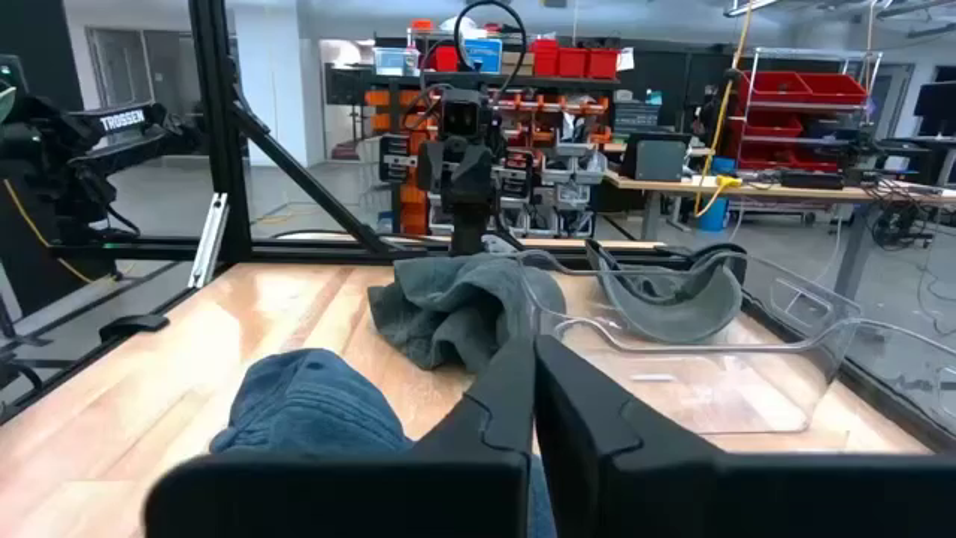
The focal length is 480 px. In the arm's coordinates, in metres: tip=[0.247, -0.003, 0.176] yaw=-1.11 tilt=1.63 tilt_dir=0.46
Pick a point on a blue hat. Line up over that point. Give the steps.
Blue hat: pixel (306, 411)
Going straight down, the gripper lands: below the image
Gap right in the image ~ -0.101 m
Gap up in the image ~ 0.122 m
Image right, in the arm's axes = (cos(yaw), sin(yaw)) = (cos(-1.11), sin(-1.11)) = (0.445, -0.896)
Image up, in the arm's axes = (-sin(yaw), cos(yaw)) = (0.896, 0.445)
Move = gap right * image right + gap up * image up = -0.101 * (0.445, -0.896) + 0.122 * (0.896, 0.445) = (0.064, 0.145) m
Target = tip + move = (0.247, -0.003) + (0.064, 0.145) = (0.311, 0.142) m
Length of the move = sqrt(0.064**2 + 0.145**2) = 0.158 m
Lined up to begin with (within 0.02 m)? 0.158 >= 0.02, so no
